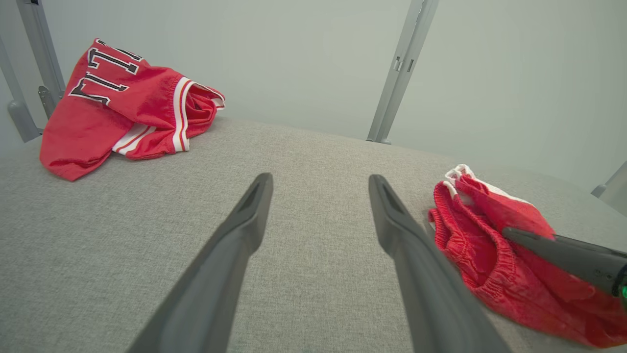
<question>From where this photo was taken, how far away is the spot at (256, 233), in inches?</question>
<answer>about 3.2 inches</answer>
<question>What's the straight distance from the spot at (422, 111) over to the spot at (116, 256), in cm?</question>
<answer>about 81.8 centimetres</answer>
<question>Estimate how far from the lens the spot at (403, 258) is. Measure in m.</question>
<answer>about 0.072 metres</answer>
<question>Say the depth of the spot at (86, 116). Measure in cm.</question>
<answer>about 28.8 centimetres</answer>
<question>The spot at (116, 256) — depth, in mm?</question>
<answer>about 189 millimetres</answer>
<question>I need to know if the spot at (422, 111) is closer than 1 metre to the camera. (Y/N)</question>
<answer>Y</answer>
